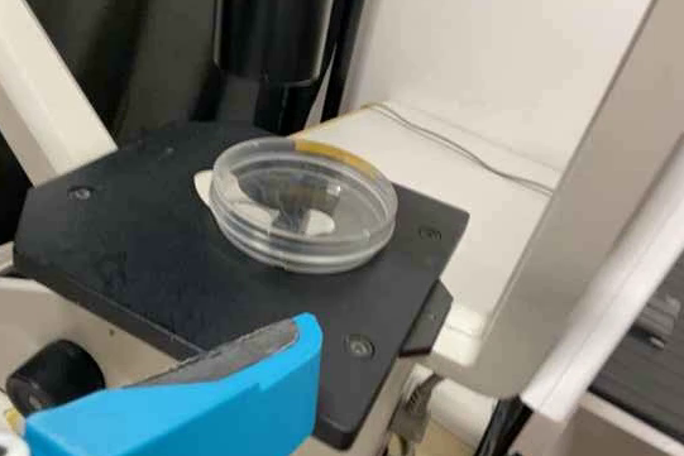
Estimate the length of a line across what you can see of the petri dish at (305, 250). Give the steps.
True size ≈ 9.1 cm
Edges: (208, 188), (394, 225)
Size in pixels = √((394 − 208)² + (225 − 188)²) = 190 px
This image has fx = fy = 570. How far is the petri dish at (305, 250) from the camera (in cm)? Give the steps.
Depth = focal length × true size ÷ size in pixels = 570 × 9.1 ÷ 190 = 27.3 cm
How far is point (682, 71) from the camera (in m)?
0.17
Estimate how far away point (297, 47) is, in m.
0.23
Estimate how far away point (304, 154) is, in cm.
31.8
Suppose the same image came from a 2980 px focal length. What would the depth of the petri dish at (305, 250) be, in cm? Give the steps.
Depth = focal length × true size ÷ size in pixels = 2980 × 9.1 ÷ 190 = 142.7 cm
